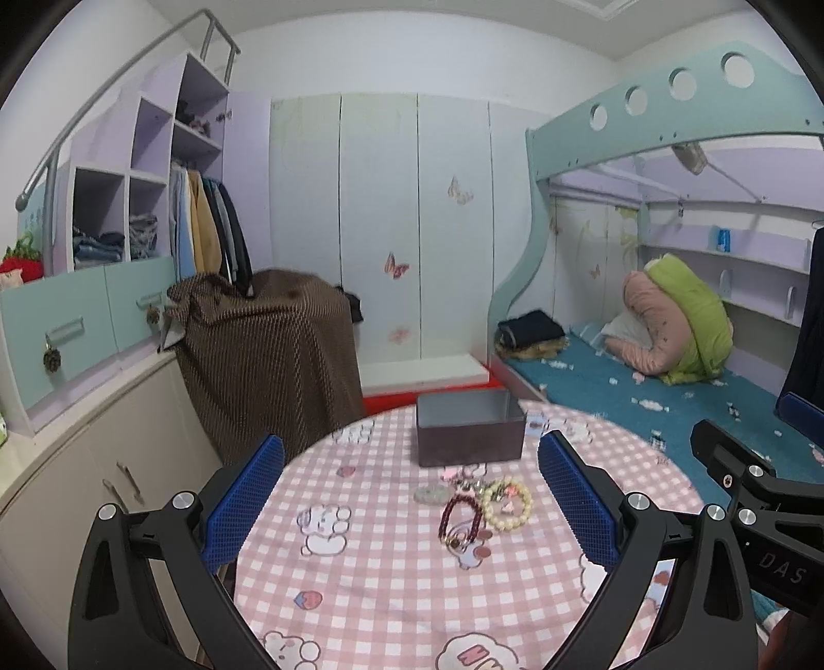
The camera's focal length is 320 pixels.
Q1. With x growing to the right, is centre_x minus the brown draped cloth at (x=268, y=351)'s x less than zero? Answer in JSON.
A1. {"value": "no"}

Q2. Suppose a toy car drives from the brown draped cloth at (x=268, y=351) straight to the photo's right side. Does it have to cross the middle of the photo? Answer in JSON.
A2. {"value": "yes"}

